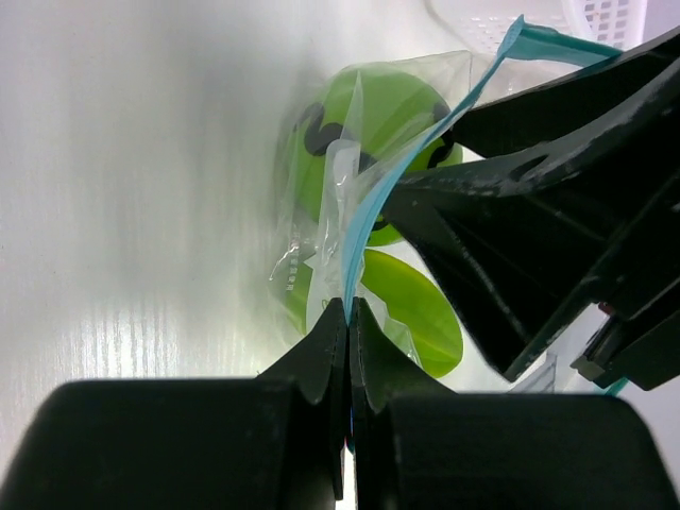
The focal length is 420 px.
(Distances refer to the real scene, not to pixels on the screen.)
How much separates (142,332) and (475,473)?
166 millimetres

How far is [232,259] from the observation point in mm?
196

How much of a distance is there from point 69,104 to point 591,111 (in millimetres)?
172

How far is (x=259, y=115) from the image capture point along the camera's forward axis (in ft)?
0.66

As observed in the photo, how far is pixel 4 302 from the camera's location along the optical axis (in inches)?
5.23

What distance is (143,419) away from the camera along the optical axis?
0.107 feet

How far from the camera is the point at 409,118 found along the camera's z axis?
0.16 m

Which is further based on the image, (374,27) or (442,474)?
(374,27)

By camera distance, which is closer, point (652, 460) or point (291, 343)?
point (652, 460)

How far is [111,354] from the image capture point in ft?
0.52

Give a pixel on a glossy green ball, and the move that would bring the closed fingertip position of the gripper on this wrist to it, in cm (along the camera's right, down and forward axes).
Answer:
[367,122], offset (0.7, -7.0, 0.9)

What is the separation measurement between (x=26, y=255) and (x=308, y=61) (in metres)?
0.16

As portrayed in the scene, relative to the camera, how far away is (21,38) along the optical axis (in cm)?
13.0

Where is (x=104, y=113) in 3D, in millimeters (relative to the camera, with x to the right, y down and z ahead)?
(-87, -52, 149)

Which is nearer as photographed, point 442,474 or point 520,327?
point 442,474

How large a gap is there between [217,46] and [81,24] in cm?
5.3

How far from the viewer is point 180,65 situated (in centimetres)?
16.8

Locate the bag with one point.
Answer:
[319,239]

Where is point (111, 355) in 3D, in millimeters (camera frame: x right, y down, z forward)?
(-91, 39, 159)
